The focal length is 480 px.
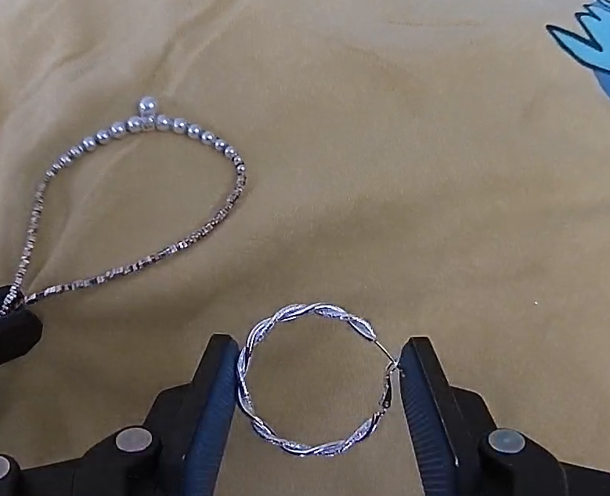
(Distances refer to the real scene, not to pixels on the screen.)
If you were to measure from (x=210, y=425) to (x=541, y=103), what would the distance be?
0.172 metres

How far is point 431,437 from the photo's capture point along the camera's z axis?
83mm

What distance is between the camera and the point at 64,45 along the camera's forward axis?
0.577ft

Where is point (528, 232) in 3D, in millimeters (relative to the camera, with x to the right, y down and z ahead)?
(78, -5, 156)

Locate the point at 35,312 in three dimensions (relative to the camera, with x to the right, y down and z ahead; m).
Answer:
(-0.089, 0.022, 0.142)

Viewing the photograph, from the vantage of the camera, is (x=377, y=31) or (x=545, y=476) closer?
(x=545, y=476)

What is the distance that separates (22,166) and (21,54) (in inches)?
2.37

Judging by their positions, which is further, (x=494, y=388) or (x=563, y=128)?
(x=563, y=128)

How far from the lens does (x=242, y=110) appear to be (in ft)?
0.550

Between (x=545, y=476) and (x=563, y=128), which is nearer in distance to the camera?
(x=545, y=476)

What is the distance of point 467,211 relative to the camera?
159 mm

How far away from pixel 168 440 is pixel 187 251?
7.9 centimetres

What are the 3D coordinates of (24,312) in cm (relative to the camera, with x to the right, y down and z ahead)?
(-9.0, 2.1, 13.5)

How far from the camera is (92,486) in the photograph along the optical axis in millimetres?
66

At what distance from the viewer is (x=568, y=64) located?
0.604 ft

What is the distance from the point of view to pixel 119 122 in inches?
6.48

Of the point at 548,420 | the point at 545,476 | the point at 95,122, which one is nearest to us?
the point at 545,476

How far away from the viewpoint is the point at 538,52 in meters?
0.185

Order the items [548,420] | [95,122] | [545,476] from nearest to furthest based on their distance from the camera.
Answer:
[545,476], [548,420], [95,122]

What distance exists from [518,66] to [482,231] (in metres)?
0.082

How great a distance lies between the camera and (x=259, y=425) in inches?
5.28

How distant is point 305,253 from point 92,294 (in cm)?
7.1

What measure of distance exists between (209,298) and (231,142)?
0.180ft
